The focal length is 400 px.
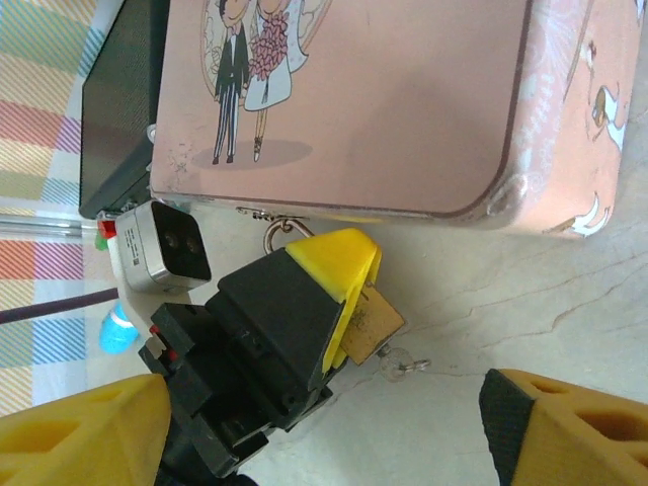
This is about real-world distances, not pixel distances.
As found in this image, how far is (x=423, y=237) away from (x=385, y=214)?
3.73 inches

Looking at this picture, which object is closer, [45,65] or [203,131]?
[203,131]

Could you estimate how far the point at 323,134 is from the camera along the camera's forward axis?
0.138 metres

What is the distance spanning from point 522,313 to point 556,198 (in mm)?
81

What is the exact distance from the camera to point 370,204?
11.9 cm

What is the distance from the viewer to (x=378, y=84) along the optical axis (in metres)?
0.120

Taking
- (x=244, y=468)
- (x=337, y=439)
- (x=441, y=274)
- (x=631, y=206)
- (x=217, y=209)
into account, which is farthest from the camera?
(x=217, y=209)

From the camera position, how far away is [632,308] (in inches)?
5.41

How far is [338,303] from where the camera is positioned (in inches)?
6.27

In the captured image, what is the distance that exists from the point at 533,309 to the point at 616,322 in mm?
28

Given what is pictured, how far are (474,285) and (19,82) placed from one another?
660 mm

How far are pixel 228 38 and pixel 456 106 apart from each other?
14.2cm

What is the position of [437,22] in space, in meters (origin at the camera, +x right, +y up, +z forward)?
(0.031, 0.058, 0.104)

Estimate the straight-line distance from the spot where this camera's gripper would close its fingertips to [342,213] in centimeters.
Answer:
6.1

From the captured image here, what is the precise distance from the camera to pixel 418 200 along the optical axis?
0.106 meters

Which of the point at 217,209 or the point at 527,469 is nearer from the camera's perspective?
the point at 527,469

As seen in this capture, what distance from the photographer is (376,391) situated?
220 mm

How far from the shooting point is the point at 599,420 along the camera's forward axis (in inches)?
2.79

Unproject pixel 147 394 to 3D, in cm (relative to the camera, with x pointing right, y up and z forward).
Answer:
(-3.6, -3.2, 8.3)

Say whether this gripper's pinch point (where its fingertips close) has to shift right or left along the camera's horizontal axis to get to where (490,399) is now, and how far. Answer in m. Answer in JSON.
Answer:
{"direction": "right", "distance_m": 0.037}

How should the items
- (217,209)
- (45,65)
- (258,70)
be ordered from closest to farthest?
(258,70) < (217,209) < (45,65)

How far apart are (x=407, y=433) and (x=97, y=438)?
17.3 centimetres

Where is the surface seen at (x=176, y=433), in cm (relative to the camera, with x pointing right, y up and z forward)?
(-6.0, -7.9, 16.5)

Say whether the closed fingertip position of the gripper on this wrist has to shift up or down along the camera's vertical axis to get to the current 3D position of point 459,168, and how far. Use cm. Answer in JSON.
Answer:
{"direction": "up", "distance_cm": 5.4}

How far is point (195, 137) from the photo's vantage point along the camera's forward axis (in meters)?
0.217

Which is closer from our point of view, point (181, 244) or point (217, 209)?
point (181, 244)

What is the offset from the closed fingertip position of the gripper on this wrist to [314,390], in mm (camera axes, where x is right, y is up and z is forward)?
(-3, -24, 68)
